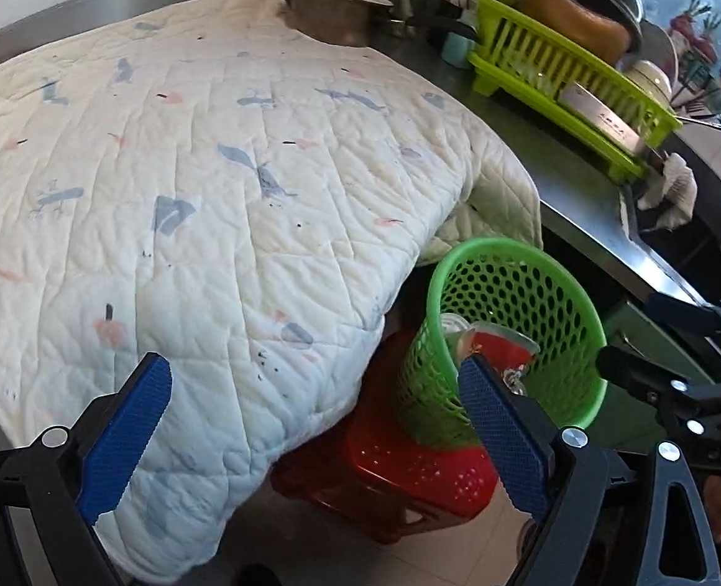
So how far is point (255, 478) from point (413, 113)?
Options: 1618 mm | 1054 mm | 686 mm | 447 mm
447 mm
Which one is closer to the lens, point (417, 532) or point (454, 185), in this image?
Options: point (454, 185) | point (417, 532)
point (454, 185)
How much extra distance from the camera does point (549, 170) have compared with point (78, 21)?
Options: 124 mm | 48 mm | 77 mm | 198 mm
198 mm
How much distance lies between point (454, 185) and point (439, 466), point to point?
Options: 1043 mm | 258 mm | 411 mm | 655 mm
411 mm
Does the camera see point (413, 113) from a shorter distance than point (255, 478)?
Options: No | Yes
No
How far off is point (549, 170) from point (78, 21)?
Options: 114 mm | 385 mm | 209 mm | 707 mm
707 mm
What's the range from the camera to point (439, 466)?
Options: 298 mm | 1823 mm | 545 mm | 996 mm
545 mm
